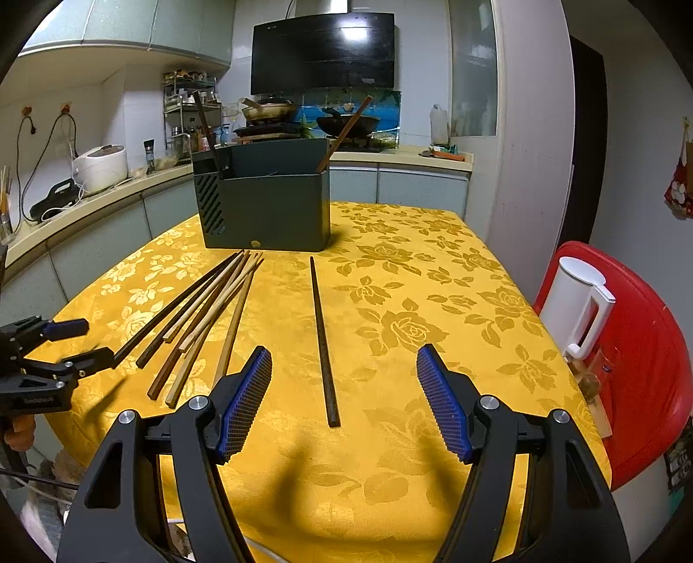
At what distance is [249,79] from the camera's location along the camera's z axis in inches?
50.51

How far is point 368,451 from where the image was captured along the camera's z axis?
0.14 meters

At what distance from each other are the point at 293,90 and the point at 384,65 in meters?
0.58

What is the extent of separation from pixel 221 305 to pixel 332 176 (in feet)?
3.02

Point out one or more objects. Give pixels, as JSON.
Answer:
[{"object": "rice cooker", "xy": [100, 166]}, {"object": "red stool", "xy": [640, 359]}, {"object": "kitchen counter", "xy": [87, 203]}, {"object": "white kettle", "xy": [576, 303]}]

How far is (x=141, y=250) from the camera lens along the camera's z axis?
0.41 meters

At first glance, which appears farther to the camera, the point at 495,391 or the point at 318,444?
the point at 495,391

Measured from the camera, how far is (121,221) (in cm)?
64.7

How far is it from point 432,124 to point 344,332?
4.885ft

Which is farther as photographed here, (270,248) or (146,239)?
(146,239)

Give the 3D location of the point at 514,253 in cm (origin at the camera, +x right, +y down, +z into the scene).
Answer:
(61.1, -11.3, 81.2)

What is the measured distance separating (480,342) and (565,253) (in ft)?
1.99

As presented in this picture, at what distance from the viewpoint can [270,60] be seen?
111.3 cm

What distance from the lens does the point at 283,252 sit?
1.278ft

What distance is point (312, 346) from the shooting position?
0.729ft

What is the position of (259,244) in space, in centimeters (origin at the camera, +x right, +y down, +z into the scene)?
(-13.1, -6.1, 39.5)

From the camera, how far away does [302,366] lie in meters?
0.20

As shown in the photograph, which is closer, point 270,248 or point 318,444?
point 318,444
